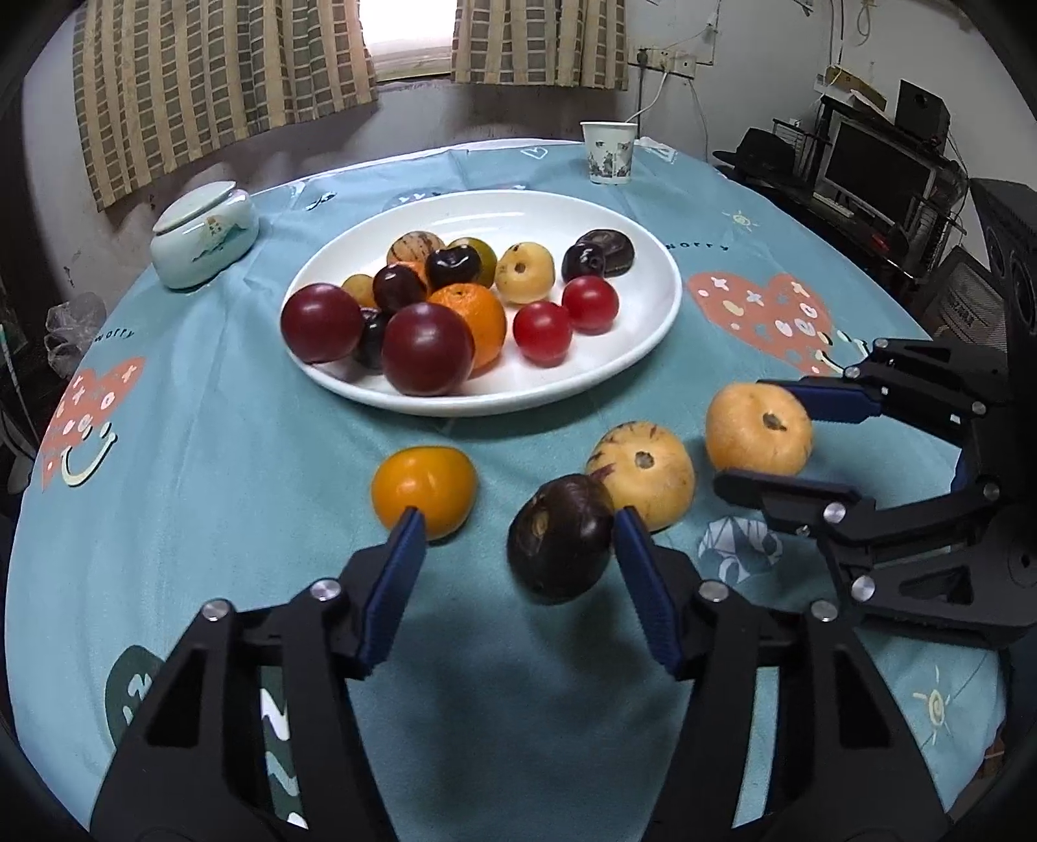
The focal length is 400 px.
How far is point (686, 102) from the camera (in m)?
0.904
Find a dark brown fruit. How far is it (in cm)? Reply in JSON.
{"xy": [559, 536], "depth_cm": 11.7}
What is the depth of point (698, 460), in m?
0.177
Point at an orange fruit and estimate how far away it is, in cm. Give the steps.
Location: (433, 480)
Edge pixels: (373, 475), (473, 502)
Size in pixels = √((473 - 373)² + (502 - 475)²) = 104 px
Actual size ≈ 3.8 cm
Distance from the camera = focal length × actual size / size in pixels = 400 × 3.8 / 104 = 14.6 cm
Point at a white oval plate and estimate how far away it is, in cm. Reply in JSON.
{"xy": [502, 217], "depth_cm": 31.4}
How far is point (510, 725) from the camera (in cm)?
10.4
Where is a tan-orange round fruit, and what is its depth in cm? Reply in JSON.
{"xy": [757, 428], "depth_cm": 12.4}
